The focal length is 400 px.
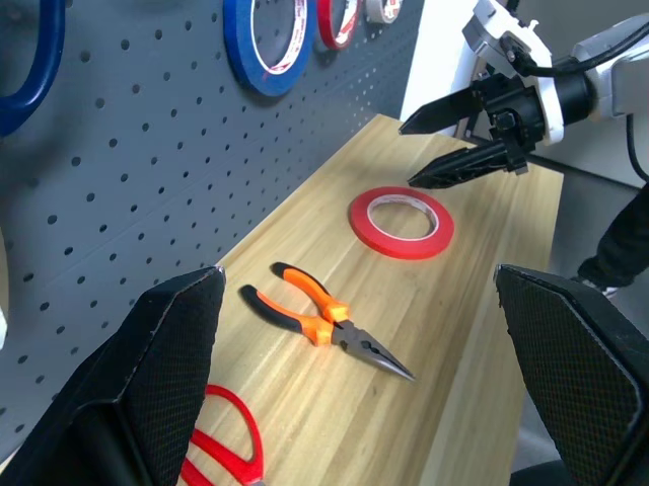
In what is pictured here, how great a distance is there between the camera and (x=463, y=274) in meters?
0.391

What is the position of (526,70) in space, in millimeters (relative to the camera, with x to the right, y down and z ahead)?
(143, -123, 277)

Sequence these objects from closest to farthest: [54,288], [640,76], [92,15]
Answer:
[92,15]
[54,288]
[640,76]

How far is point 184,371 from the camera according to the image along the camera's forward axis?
0.246 ft

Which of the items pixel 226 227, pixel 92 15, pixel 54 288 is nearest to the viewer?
pixel 92 15

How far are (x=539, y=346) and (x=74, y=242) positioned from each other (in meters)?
0.242

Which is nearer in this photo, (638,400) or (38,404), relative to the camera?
(638,400)

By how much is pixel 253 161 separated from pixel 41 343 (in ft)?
0.708

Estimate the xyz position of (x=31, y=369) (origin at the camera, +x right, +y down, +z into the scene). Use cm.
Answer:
(-17.6, 7.5, 23.6)

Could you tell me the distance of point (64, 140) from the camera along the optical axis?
19.7 cm

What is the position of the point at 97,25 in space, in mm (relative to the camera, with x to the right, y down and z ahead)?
(-109, -106, 189)

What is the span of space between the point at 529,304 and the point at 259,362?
0.827 ft

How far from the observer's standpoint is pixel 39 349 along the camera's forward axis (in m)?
0.236

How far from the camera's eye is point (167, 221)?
29.3 cm

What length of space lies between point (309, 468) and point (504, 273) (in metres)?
0.214

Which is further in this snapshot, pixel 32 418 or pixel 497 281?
pixel 32 418

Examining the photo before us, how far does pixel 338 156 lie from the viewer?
526 millimetres

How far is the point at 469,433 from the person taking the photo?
10.98 inches

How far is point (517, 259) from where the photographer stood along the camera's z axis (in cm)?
41.2

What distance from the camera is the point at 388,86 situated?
0.621 m

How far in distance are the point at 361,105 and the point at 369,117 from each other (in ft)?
0.166

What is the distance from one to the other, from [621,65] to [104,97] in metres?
0.340
